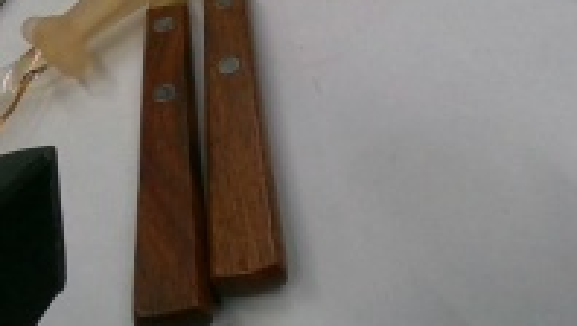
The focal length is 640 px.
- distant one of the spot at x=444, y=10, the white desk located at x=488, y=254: The spot at x=444, y=10.
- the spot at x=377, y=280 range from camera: 138 millimeters.
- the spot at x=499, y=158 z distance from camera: 152 millimeters.
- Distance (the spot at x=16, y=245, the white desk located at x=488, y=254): 100 millimeters.
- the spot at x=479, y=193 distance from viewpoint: 148 millimeters.
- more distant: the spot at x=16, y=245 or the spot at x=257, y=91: The spot at x=257, y=91.
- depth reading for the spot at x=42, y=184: 79 millimeters.
